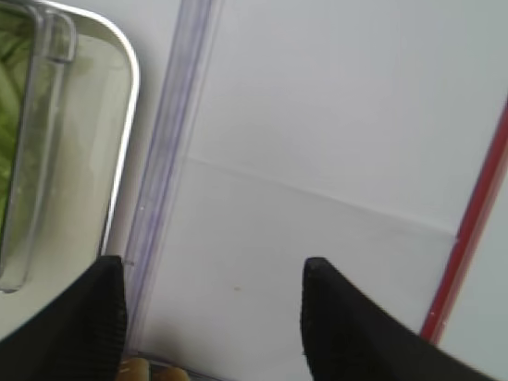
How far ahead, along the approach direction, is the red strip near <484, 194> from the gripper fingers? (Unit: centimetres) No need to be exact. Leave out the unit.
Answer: 12
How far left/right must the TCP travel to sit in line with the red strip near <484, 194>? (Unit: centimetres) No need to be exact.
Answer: right by 14
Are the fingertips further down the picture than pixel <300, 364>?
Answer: no
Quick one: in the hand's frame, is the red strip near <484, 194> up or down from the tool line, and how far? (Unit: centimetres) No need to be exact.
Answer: down by 3
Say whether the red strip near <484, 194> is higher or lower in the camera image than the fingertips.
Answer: higher
